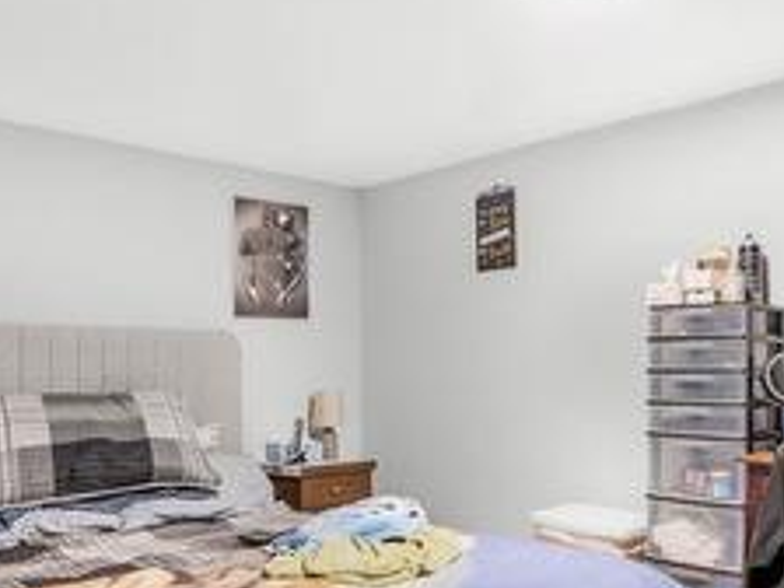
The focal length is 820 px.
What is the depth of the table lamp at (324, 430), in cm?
426.6
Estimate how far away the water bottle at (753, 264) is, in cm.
311.1
